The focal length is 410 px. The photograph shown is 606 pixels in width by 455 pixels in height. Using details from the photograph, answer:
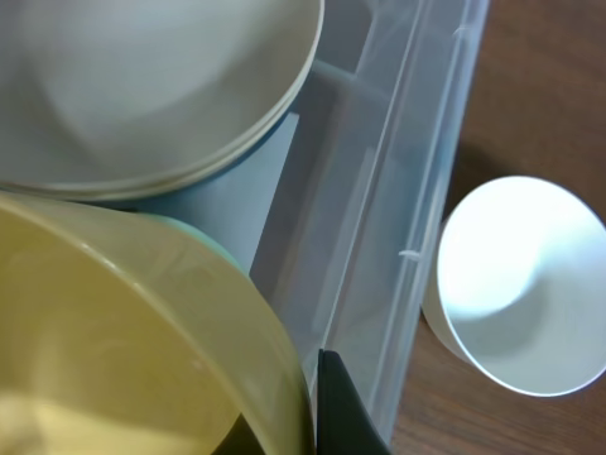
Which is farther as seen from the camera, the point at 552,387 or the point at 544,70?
the point at 544,70

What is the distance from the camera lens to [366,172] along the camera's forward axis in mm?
273

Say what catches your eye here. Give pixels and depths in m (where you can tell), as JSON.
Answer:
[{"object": "white bowl", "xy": [532, 285], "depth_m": 0.275}, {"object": "yellow bowl", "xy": [44, 330]}, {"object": "container wall", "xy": [400, 216]}]

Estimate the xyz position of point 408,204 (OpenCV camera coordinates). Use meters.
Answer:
(0.034, -0.007, 0.132)

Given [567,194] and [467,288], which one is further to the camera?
[467,288]

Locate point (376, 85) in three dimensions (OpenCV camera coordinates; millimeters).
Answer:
(52, -101, 291)

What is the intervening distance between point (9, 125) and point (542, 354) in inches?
12.46

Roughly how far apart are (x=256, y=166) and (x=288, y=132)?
32 millimetres

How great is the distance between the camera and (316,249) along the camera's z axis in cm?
25.3

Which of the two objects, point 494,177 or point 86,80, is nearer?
point 86,80

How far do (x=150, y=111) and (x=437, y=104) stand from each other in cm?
14.9

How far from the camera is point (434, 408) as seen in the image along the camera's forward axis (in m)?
0.25

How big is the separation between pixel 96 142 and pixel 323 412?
18.9 centimetres

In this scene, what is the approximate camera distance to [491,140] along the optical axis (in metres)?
0.30

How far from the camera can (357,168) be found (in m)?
0.27

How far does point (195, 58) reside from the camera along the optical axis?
0.23 metres

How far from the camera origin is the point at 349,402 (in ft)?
0.23

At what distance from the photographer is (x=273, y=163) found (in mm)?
256
